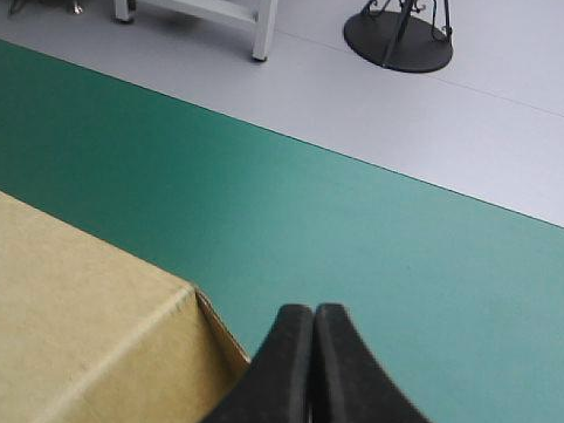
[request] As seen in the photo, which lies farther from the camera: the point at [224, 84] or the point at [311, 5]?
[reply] the point at [311, 5]
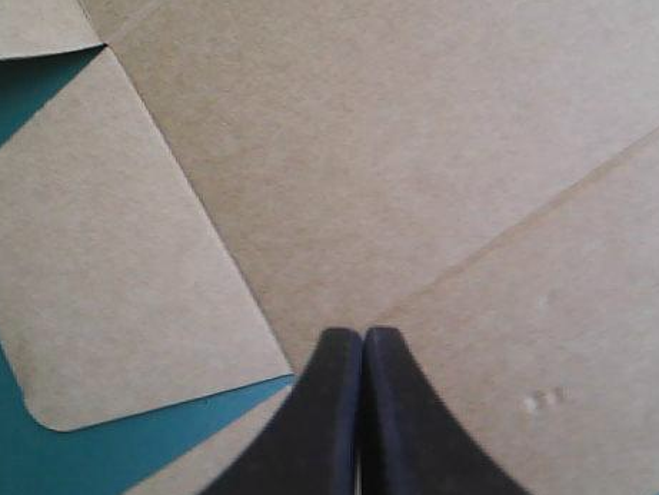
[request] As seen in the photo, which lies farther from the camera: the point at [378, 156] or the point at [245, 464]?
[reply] the point at [378, 156]
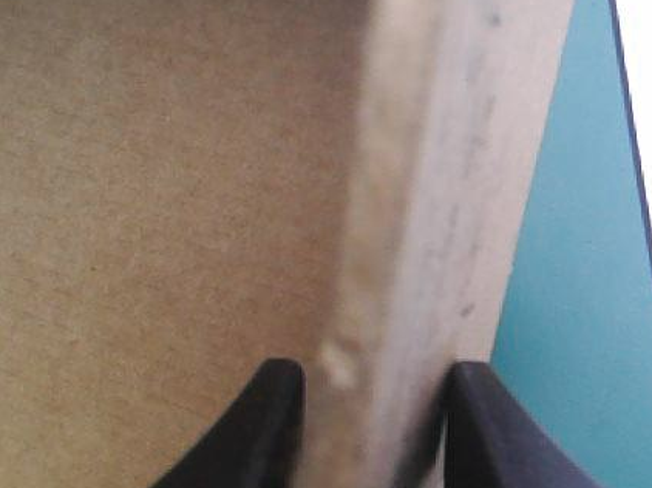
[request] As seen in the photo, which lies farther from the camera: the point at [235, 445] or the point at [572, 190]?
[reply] the point at [572, 190]
